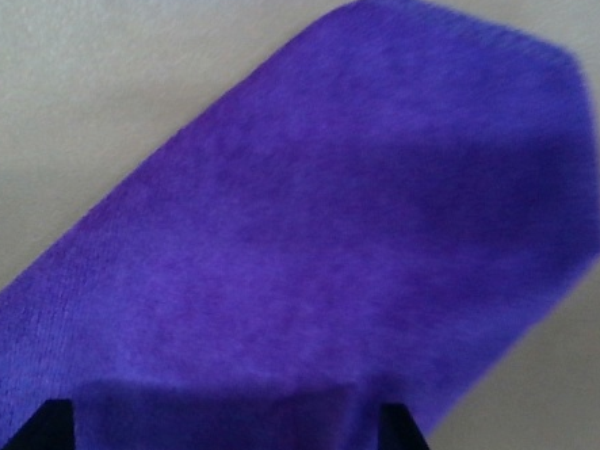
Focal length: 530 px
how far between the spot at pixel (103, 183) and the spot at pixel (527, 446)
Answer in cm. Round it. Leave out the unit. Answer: 17
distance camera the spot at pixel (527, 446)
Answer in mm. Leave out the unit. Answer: 183
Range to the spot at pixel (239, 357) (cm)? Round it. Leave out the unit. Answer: 16
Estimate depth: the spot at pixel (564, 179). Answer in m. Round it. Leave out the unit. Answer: 0.16
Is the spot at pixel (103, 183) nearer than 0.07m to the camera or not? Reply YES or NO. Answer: NO
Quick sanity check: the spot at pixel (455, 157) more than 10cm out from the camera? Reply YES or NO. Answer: YES
